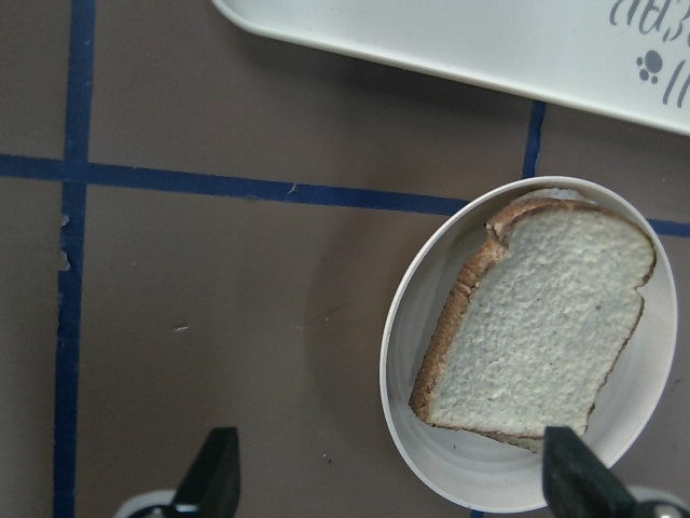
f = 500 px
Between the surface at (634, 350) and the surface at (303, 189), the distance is 24.2 cm.
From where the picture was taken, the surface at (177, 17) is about 23.0 cm away.
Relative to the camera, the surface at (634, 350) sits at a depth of 32.8 cm.
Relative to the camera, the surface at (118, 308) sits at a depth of 24.2 cm.
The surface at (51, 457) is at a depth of 24.4 cm.
